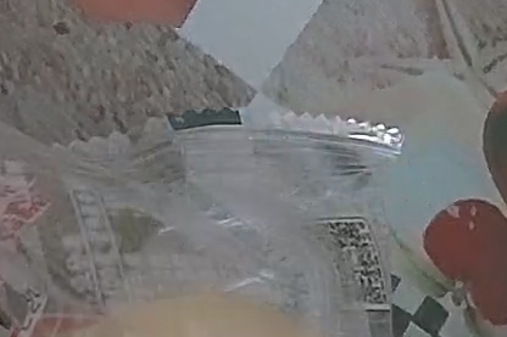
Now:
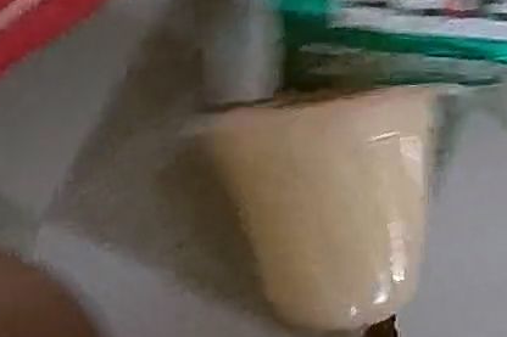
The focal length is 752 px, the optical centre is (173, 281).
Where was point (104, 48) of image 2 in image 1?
out of view
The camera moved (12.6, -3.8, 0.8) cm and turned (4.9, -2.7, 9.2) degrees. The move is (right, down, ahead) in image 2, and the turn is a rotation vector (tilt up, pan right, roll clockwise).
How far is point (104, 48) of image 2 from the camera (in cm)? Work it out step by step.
Match in image 1: out of view, so can't triangulate
Estimated depth ≈ 14.2 cm
